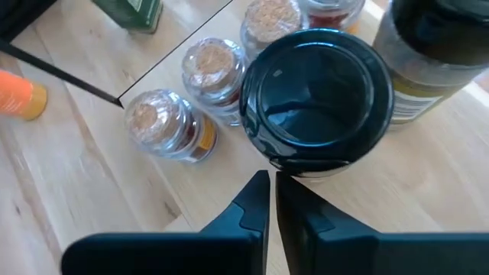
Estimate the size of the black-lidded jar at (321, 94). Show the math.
True span ≈ 4.4 cm
Opposite edges: (263, 154), (370, 46)
Apparent span = √((370 - 263)² + (154 - 46)²) = 152 px
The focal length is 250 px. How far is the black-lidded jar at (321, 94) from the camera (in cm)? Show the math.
Depth = focal length · true span / apparent span = 250 · 4.4 / 152 = 7.2 cm
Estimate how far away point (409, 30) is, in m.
0.082
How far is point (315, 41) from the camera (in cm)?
7.3
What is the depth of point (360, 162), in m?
0.162
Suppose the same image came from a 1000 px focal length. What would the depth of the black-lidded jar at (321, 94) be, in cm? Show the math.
Depth = focal length · true span / apparent span = 1000 · 4.4 / 152 = 28.9 cm
